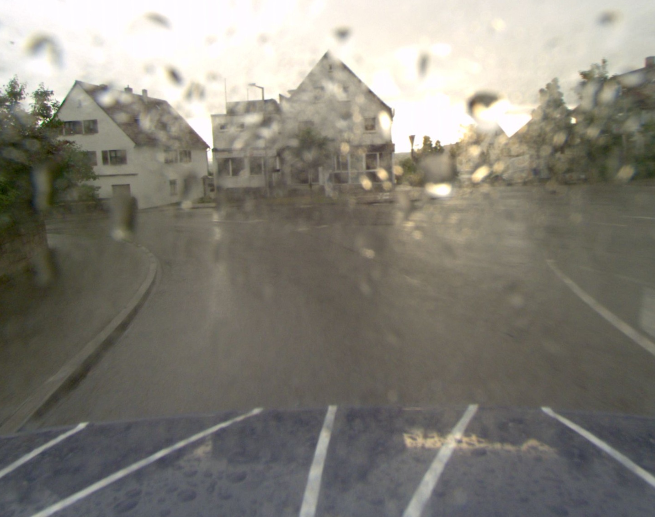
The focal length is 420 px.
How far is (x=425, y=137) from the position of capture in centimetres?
4895

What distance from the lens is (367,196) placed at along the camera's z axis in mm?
26181

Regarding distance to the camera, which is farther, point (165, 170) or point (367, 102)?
point (165, 170)

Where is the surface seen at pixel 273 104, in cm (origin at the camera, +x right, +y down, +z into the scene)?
(-446, -1271, 3295)

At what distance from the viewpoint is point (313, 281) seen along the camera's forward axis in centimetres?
746

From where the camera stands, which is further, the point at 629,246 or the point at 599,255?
the point at 629,246

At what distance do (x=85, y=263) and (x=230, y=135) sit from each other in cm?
2423

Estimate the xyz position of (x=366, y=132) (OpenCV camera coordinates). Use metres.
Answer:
(3.14, -10.23, 32.71)

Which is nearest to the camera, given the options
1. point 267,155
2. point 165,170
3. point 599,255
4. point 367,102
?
point 599,255

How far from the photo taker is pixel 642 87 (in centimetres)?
3497

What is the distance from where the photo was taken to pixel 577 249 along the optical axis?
8057mm

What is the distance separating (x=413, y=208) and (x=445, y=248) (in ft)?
31.5

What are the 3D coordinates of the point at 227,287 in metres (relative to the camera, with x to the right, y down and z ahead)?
(-1.80, 0.49, 7.70)

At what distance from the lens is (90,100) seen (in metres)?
35.2

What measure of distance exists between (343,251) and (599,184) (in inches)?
969

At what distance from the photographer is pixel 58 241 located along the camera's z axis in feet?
60.0

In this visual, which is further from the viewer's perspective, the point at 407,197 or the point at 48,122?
the point at 407,197

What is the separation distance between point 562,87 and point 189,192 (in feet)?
119

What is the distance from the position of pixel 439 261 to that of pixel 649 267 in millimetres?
3277

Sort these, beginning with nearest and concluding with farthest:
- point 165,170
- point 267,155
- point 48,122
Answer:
point 48,122
point 267,155
point 165,170

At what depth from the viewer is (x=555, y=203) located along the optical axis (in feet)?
54.2

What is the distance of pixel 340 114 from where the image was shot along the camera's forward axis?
32.6m

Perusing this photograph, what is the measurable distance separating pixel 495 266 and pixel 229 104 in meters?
31.3
